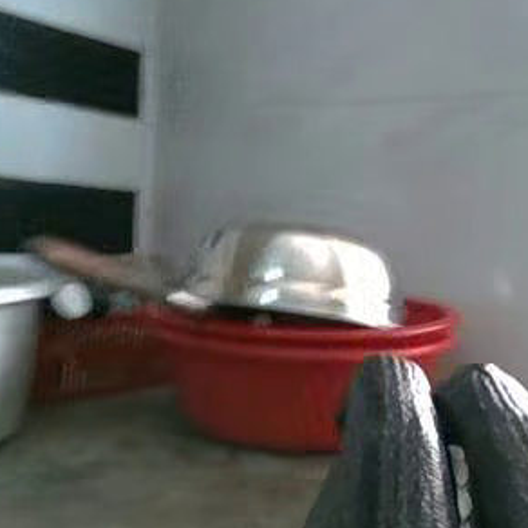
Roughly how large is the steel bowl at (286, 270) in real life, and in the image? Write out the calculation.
True span ≈ 17.7 cm
Endpoints: (191, 260), (392, 283)
Apparent span = √((392 − 191)² + (283 − 260)²) = 202 px
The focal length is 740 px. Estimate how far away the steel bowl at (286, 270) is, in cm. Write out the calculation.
Distance = focal length × true span ÷ apparent span = 740 × 17.7 ÷ 202 = 64.8 cm
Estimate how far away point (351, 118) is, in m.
0.85
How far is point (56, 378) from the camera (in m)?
0.70
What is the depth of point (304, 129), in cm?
88.1
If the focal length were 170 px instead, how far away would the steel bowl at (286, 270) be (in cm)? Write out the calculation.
Distance = focal length × true span ÷ apparent span = 170 × 17.7 ÷ 202 = 14.9 cm
